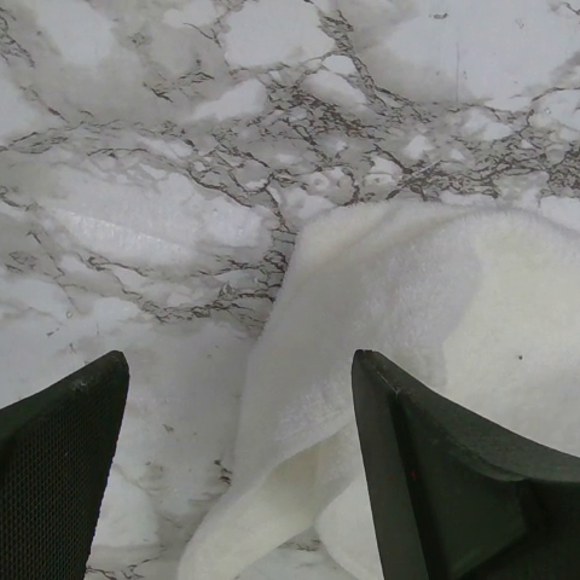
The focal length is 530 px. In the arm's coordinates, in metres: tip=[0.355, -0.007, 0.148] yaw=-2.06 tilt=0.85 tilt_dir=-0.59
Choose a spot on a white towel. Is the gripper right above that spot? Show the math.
White towel: at (506, 308)
Spot straight below the gripper: (220, 322)
Offset right in the image: about 0.155 m
Offset up in the image: about 0.007 m
Image right, in the arm's axes = (cos(yaw), sin(yaw)) = (cos(-2.06), sin(-2.06)) = (-0.470, -0.883)
Image up, in the arm's axes = (-sin(yaw), cos(yaw)) = (0.883, -0.470)
Move = offset right * image right + offset up * image up = 0.155 * (-0.470, -0.883) + 0.007 * (0.883, -0.470) = (-0.067, -0.140) m
Goal = tip + move = (0.355, -0.007) + (-0.067, -0.140) = (0.288, -0.147) m
Length of the move = sqrt((-0.067)^2 + (-0.140)^2) = 0.155 m
Lined up (within 0.02 m)? 0.155 >= 0.02, so no
